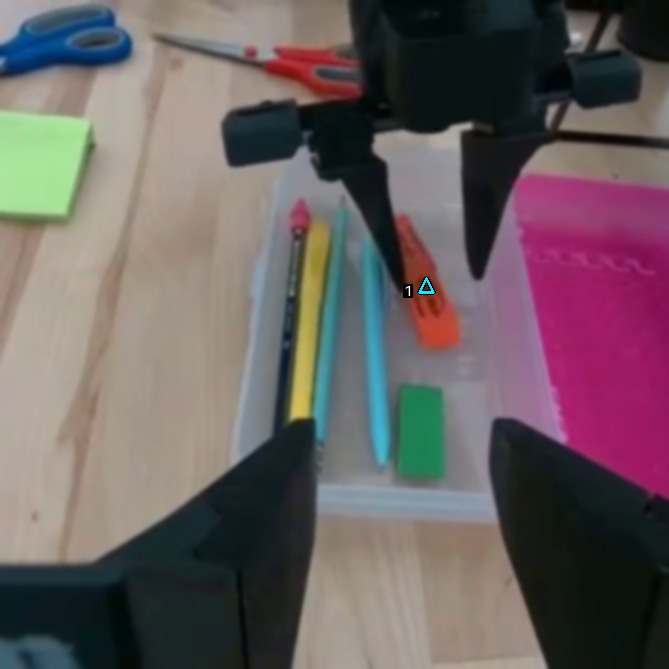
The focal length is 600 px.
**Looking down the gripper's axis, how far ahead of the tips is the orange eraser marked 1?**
About 0.218 m.

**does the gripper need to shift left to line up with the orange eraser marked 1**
No.

